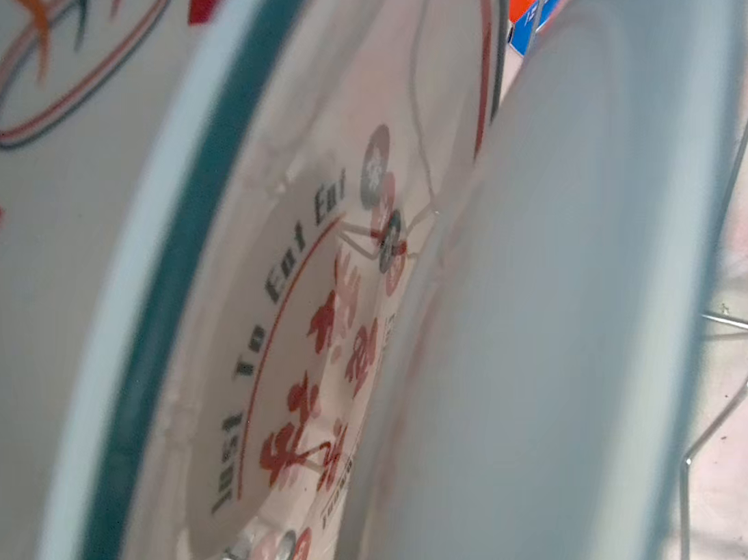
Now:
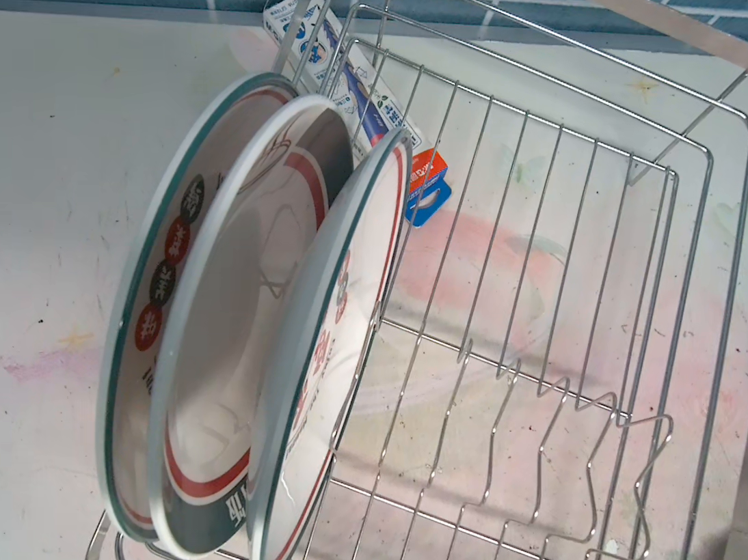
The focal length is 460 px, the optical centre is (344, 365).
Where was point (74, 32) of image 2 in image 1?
out of view
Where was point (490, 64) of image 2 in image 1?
out of view
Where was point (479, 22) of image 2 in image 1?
out of view
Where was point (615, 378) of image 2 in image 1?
out of view
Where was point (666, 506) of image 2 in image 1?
out of view
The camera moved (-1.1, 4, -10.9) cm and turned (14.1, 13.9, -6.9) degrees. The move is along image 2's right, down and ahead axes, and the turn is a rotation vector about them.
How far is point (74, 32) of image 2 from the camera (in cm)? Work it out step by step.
Match in image 1: out of view, so can't triangulate
Depth by eye ≈ 36.2 cm
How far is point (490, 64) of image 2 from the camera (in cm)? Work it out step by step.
Match in image 1: out of view, so can't triangulate
Depth by eye ≈ 39.7 cm
